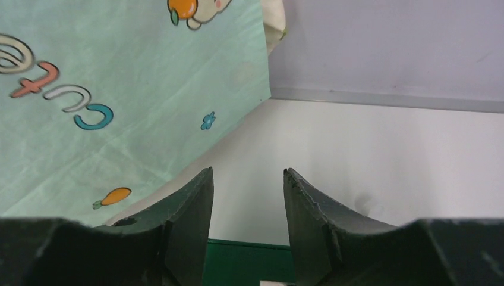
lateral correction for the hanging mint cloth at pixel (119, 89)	left
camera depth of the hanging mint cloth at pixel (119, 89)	8 inches
